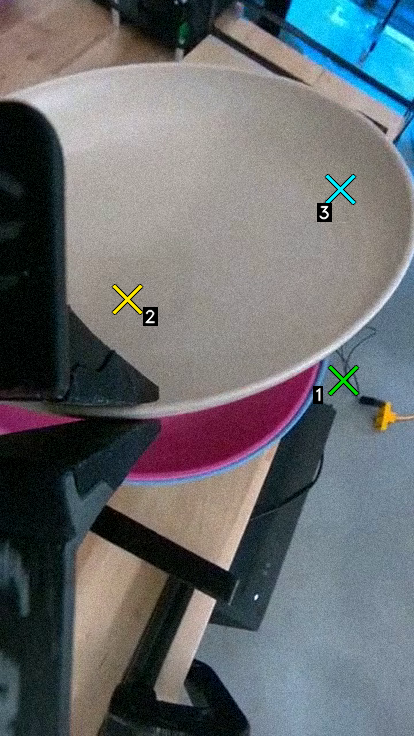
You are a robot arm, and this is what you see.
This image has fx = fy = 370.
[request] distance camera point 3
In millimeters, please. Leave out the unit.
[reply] 163
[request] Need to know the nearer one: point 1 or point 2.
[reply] point 2
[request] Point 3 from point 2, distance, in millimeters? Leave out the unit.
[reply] 105
